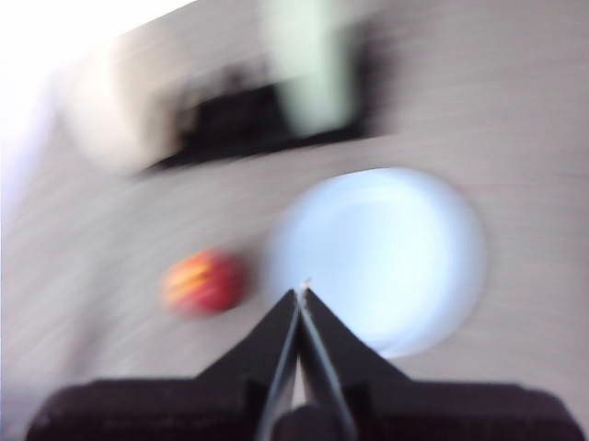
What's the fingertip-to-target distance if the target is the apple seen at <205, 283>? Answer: That's about 33.6 cm.
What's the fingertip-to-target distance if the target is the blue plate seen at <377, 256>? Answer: That's about 30.9 cm.
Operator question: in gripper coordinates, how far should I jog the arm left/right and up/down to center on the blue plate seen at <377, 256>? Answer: It's 8.0 cm right and 12.1 cm down.
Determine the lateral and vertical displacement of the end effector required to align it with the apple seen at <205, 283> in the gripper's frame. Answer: You'd move 10.3 cm left and 15.6 cm down.
